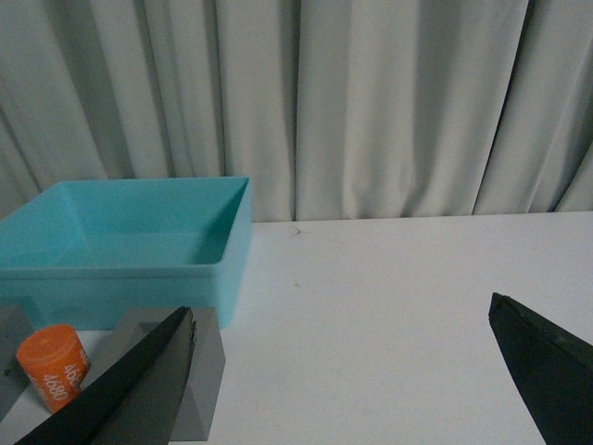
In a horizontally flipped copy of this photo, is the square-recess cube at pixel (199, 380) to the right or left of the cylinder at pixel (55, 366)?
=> left
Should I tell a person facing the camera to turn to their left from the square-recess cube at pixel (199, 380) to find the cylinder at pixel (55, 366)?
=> no
